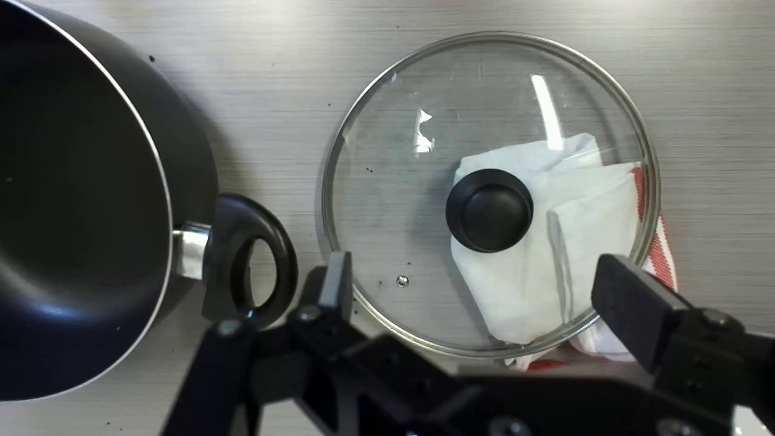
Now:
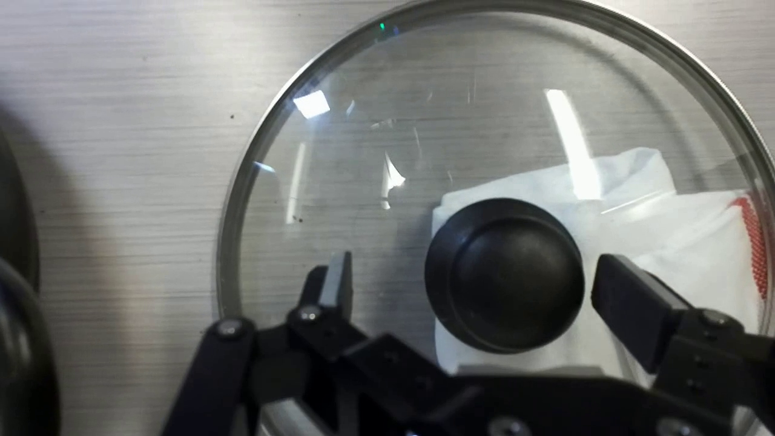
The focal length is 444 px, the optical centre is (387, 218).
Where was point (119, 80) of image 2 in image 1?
[257, 79]
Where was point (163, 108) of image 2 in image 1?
[285, 98]
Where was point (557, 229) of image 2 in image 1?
[521, 188]
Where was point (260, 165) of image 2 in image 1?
[345, 136]
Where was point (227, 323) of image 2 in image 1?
on the gripper
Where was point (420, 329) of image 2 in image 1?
[441, 237]
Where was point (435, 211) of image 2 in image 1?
[456, 171]
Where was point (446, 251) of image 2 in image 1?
[459, 197]
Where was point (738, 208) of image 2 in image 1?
[633, 174]
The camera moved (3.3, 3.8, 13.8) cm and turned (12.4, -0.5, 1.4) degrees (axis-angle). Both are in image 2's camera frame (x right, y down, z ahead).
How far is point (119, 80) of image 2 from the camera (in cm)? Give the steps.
Same point in image 1: (257, 79)
Lens distortion: small
With the camera's turn undone = (257, 79) rotated by (-12.4, 0.5, -1.4) degrees = (264, 182)
Disparity in x = 264 - 119 = 145 px
Pixels from centre = 264 - 387 = -123 px
Depth = (focal length * move right - pixels from centre * move ahead) / disparity = (444 * 3.3 - (-123) * 13.8) / 145 = (1465.2 - (-1697.4)) / 145 = 3162.6 / 145 = 21.8 cm
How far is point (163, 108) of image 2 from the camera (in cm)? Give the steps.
Same point in image 1: (285, 98)
Lens distortion: small
With the camera's turn undone = (285, 98) rotated by (-12.4, 0.5, -1.4) degrees = (291, 199)
Disparity in x = 291 - 163 = 128 px
Pixels from centre = 291 - 387 = -96 px
Depth = (focal length * move right - pixels from centre * move ahead) / disparity = (444 * 3.3 - (-96) * 13.8) / 128 = (1465.2 - (-1324.8)) / 128 = 2790 / 128 = 21.8 cm
